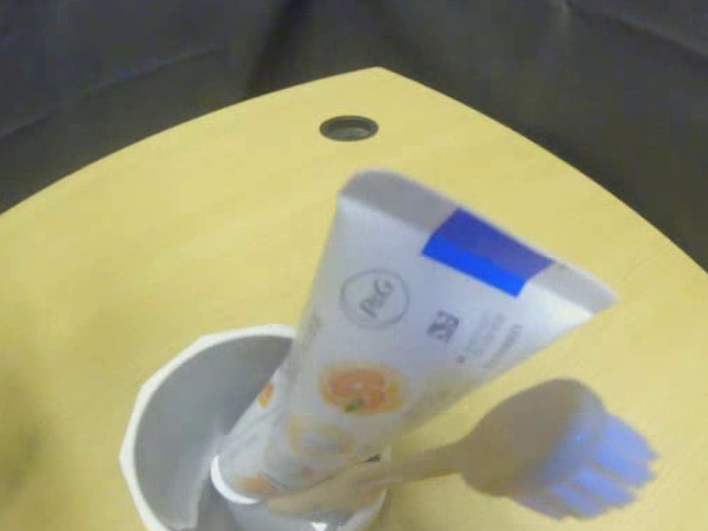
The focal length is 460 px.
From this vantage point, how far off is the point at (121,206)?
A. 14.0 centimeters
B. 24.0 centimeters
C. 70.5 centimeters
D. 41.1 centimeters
D
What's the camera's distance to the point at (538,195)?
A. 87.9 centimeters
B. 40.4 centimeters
B
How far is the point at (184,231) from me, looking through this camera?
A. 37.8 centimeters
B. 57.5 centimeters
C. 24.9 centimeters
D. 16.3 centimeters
A
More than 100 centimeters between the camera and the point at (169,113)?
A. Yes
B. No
B
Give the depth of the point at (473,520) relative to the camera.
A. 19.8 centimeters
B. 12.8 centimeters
A
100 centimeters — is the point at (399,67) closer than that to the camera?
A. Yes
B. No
A
